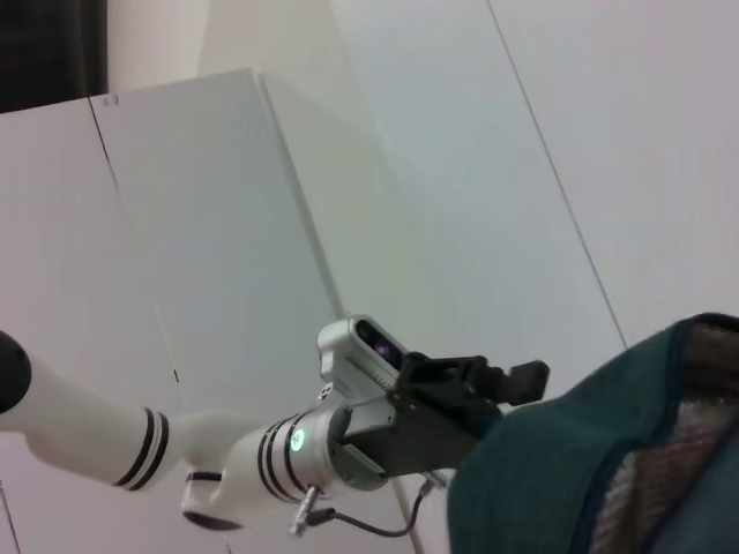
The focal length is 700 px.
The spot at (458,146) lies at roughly 93.7 cm from the camera.
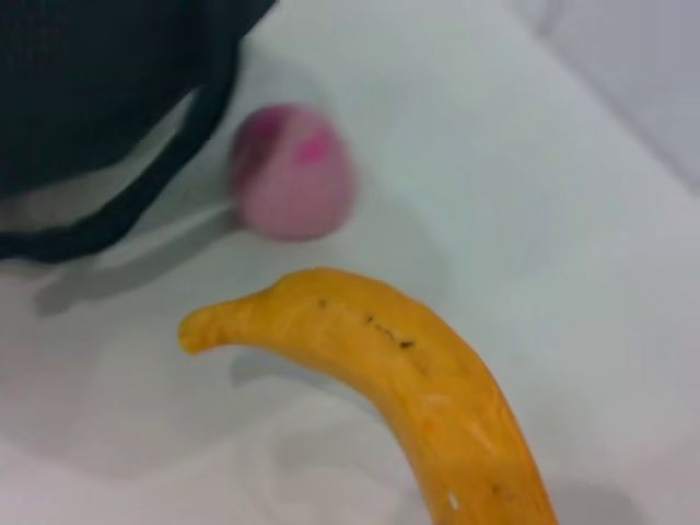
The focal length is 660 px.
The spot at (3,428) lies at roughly 25.9 cm from the camera.
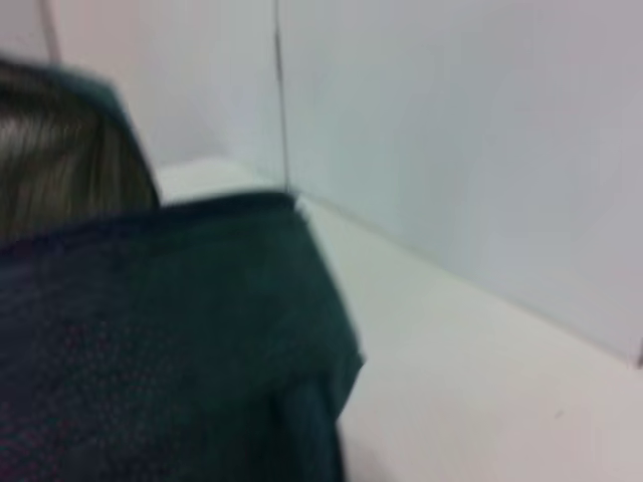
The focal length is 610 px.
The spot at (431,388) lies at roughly 35.5 cm from the camera.
